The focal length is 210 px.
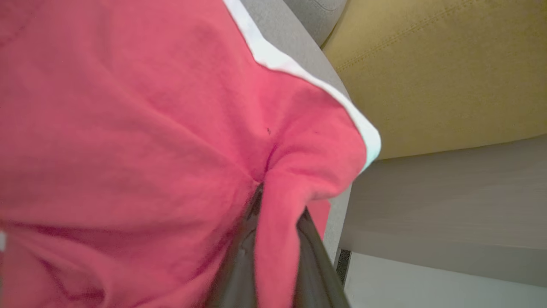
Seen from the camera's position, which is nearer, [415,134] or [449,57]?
[449,57]

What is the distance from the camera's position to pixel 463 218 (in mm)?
375

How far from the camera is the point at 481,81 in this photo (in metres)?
0.28

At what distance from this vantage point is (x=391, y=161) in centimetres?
52.8

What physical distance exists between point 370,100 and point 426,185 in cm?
23.1

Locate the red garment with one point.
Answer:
(128,128)

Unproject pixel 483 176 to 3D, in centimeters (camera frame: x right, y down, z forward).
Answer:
(39.0, 1.1, 37.7)

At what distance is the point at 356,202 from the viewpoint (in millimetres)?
561

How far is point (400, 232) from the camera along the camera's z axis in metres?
0.45

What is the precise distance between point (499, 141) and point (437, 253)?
0.820 ft

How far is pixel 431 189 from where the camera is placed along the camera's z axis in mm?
436

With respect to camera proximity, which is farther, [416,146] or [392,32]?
[416,146]

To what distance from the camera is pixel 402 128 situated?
1.308 feet

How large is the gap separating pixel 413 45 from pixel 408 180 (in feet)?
0.98

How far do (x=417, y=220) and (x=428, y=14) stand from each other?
0.36 m

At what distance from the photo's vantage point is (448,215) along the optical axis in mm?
394

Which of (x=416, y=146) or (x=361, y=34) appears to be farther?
(x=416, y=146)

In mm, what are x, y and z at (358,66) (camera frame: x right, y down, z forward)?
(142, -176, 351)
